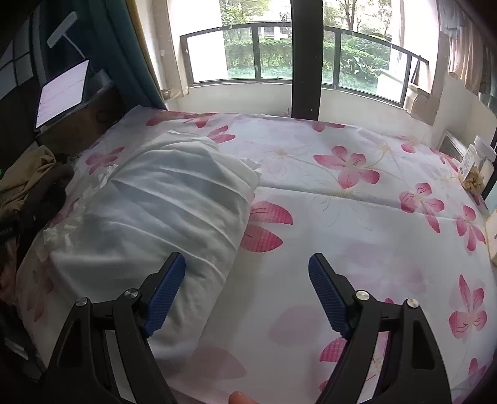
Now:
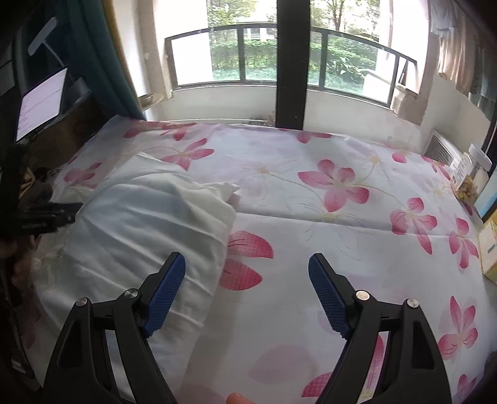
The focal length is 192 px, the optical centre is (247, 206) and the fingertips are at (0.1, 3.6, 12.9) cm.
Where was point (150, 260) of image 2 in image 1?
[182, 210]
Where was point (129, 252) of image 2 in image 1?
[160, 203]
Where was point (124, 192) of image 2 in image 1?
[155, 156]
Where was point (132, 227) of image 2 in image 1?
[165, 183]
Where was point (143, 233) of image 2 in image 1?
[176, 188]
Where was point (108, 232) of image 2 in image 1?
[140, 188]
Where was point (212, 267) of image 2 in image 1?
[236, 220]
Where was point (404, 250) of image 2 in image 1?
[412, 227]
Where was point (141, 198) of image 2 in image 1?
[173, 159]
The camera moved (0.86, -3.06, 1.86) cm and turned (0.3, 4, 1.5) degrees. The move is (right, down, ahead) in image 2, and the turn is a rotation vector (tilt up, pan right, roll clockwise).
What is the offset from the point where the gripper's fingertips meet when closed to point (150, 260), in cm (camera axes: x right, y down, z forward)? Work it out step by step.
Same point in image 1: (182, 210)
Lens distortion: too large to triangulate
Depth: about 11.6 cm
Right of the camera: about -6.6 cm
Down from the camera: about 3.7 cm
Offset = (right, down, depth) - fingertips = (-6.6, 3.7, 11.6) - (0.1, 3.6, 12.9) = (-6.7, 0.1, -1.3) cm
Would the fingertips close on that exact spot? no
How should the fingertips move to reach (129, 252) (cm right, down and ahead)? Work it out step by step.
Same point in image 1: (160, 203)
Lens distortion: too large to triangulate
Depth: about 11.5 cm
Right of the camera: about -8.4 cm
Down from the camera: about 3.3 cm
Offset = (right, down, depth) - fingertips = (-8.4, 3.3, 11.5) - (0.1, 3.6, 12.9) = (-8.5, -0.3, -1.4) cm
Would the fingertips close on that exact spot? no
